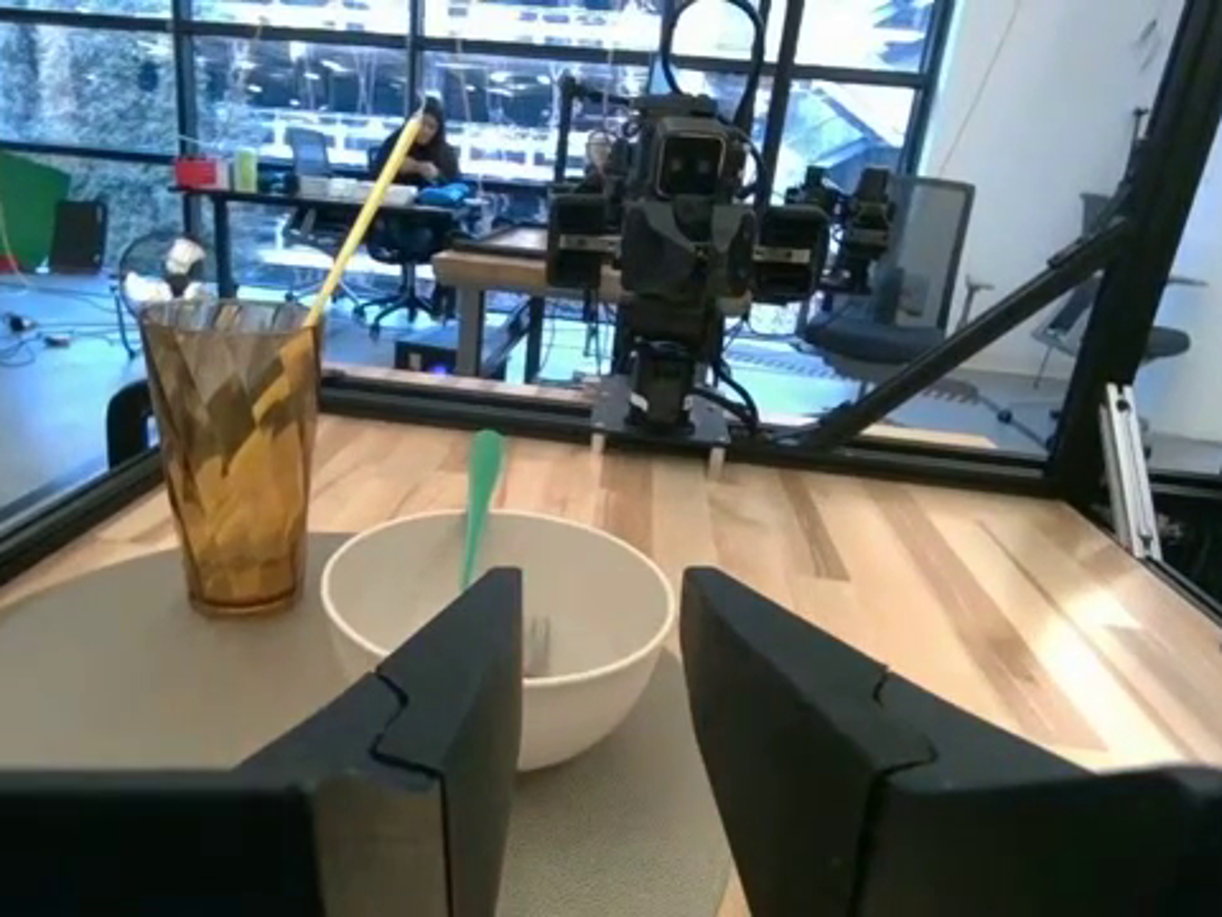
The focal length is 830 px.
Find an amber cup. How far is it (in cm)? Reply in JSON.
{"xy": [230, 347], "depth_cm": 38.8}
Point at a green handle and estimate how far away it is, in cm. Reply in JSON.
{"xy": [490, 444], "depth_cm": 44.4}
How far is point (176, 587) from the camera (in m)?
0.471
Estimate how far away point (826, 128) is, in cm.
426.4
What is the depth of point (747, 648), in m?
0.082
